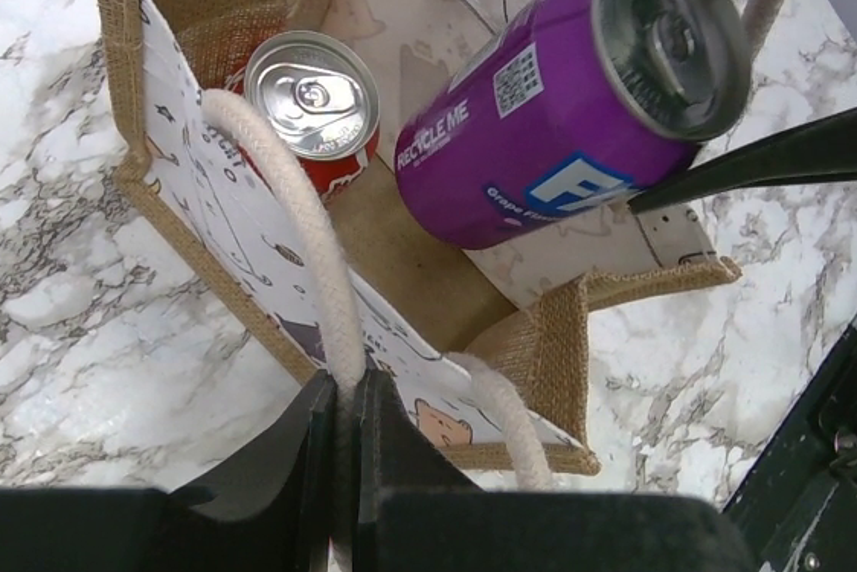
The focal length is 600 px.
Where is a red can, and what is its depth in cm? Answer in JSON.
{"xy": [304, 80], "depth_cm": 22.9}
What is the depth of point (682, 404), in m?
0.42
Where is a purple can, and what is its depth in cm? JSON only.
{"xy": [595, 96], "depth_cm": 14.6}
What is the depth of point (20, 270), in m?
0.28
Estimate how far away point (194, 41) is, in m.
0.21
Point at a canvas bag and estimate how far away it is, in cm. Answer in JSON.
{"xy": [209, 31], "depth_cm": 21.2}
